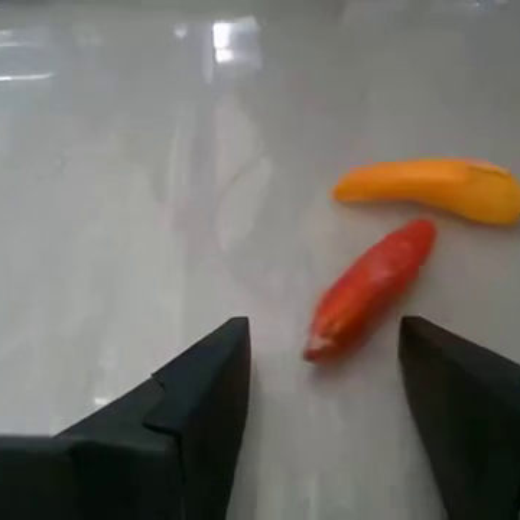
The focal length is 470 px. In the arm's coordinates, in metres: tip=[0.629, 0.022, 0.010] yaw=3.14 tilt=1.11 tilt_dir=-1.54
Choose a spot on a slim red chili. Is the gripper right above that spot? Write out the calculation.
Slim red chili: at (370, 286)
Spot straight below the gripper: (327, 346)
Error right in the picture ~ 0.011 m
Error up in the picture ~ 0.012 m
Picture right, in the arm's axes = (cos(yaw), sin(yaw)) = (cos(3.14), sin(3.14)) = (-1.000, 0.002)
Picture up, in the arm's axes = (-sin(yaw), cos(yaw)) = (-0.002, -1.000)
Move = error right * picture right + error up * picture up = 0.011 * (-1.000, 0.002) + 0.012 * (-0.002, -1.000) = (-0.011, -0.012) m
Goal = tip + move = (0.629, 0.022) + (-0.011, -0.012) = (0.618, 0.010) m
Distance to move = sqrt((-0.011)**2 + (-0.012)**2) = 0.016 m
Lined up (within 0.02 m)? 0.016 < 0.02, so yes
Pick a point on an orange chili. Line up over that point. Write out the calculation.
Orange chili: at (439, 191)
Spot straight below the gripper: (327, 346)
Error right in the picture ~ 0.034 m
Error up in the picture ~ 0.044 m
Picture right, in the arm's axes = (cos(yaw), sin(yaw)) = (cos(3.14), sin(3.14)) = (-1.000, 0.002)
Picture up, in the arm's axes = (-sin(yaw), cos(yaw)) = (-0.002, -1.000)
Move = error right * picture right + error up * picture up = 0.034 * (-1.000, 0.002) + 0.044 * (-0.002, -1.000) = (-0.034, -0.044) m
Goal = tip + move = (0.629, 0.022) + (-0.034, -0.044) = (0.595, -0.022) m
Distance to move = sqrt((-0.034)**2 + (-0.044)**2) = 0.056 m
Lined up already (within 0.02 m)? 0.056 >= 0.02, so no
